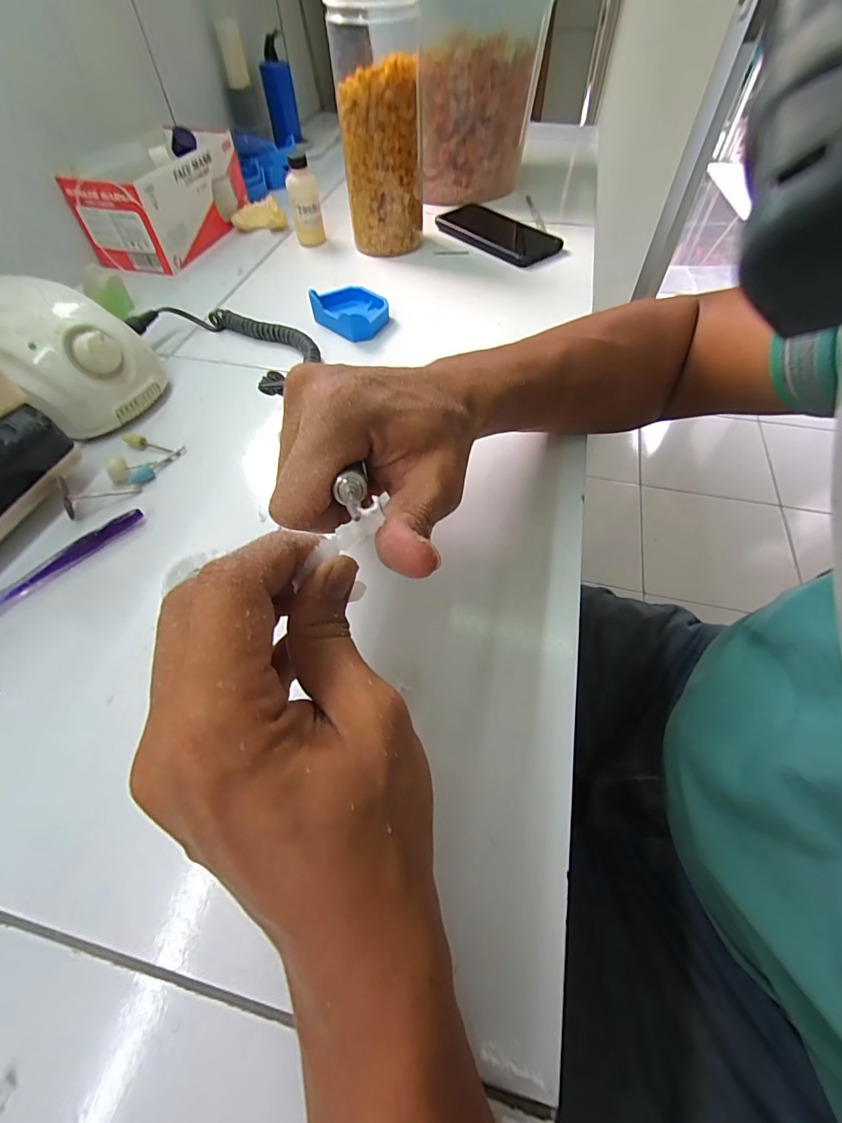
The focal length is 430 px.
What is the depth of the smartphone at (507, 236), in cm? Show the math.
Opposite edges: (444, 212), (553, 257)
Actual size across the line of sight ≈ 15.2 cm
Apparent size = √((553 − 444)² + (257 − 212)²) = 118 px
Depth = focal length × actual size / apparent size = 430 × 15.2 / 118 = 55.4 cm
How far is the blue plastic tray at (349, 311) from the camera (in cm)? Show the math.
Opposite edges: (313, 314), (389, 314)
Actual size across the line of sight ≈ 7.9 cm
Apparent size = 389 − 313 = 76 px
Depth = focal length × actual size / apparent size = 430 × 7.9 / 76 = 44.7 cm
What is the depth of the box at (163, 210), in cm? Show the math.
Opposite edges: (86, 238), (239, 162)
Actual size across the line of sight ≈ 21.5 cm
Apparent size = √((239 − 86)² + (238 − 162)²) = 171 px
Depth = focal length × actual size / apparent size = 430 × 21.5 / 171 = 54.1 cm
